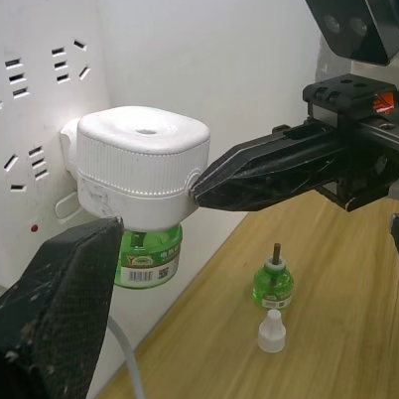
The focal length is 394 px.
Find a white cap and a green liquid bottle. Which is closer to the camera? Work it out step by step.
White cap: at (272, 330), depth ≈ 36.9 cm
Green liquid bottle: at (147, 255), depth ≈ 18.0 cm
Depths: 18.0 < 36.9
Closer: green liquid bottle
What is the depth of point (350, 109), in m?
0.173
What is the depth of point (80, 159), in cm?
16.7
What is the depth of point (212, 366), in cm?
35.7
